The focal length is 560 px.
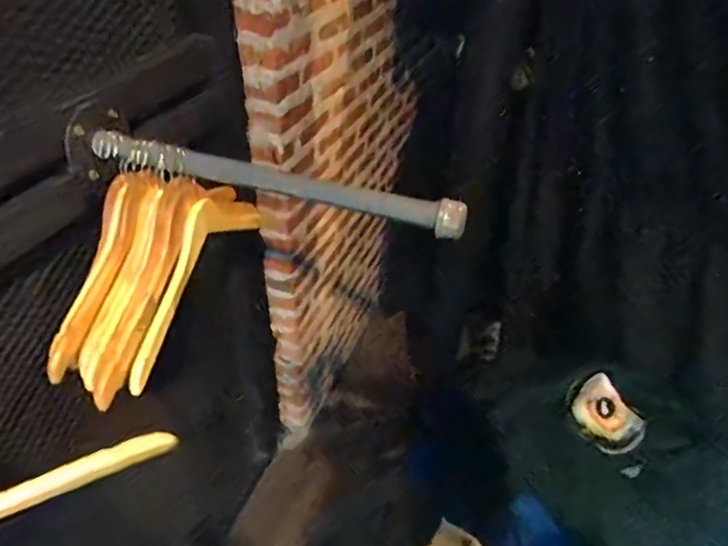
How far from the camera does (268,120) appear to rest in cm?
115.4

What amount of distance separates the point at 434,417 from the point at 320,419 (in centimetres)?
48.0

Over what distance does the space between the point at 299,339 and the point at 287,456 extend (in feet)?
1.30

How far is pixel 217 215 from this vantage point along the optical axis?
81.8 cm

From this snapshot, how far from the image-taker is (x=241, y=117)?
114.1 cm

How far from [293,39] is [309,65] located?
103 millimetres

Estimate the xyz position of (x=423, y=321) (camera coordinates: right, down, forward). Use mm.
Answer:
(218, 178, 2059)

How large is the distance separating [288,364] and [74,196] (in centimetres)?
97.6

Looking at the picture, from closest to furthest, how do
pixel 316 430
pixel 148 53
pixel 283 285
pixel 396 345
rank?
pixel 148 53
pixel 283 285
pixel 316 430
pixel 396 345

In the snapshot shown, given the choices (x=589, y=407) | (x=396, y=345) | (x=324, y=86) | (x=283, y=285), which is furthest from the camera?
(x=396, y=345)

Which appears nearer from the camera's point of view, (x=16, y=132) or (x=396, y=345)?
(x=16, y=132)

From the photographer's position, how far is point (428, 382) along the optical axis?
6.917 ft

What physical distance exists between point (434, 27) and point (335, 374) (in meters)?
1.14

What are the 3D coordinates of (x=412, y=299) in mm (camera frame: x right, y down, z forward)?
(175, 94, 2013)

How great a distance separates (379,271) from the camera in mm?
1985

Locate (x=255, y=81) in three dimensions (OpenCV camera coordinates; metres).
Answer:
(-0.213, -0.376, 1.105)

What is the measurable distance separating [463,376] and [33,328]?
1.58 m

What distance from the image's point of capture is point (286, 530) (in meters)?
1.59

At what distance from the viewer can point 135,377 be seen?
69.1 centimetres

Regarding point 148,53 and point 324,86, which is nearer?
point 148,53

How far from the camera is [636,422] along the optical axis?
3.425 ft

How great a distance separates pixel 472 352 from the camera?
80.74 inches

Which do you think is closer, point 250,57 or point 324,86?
point 250,57
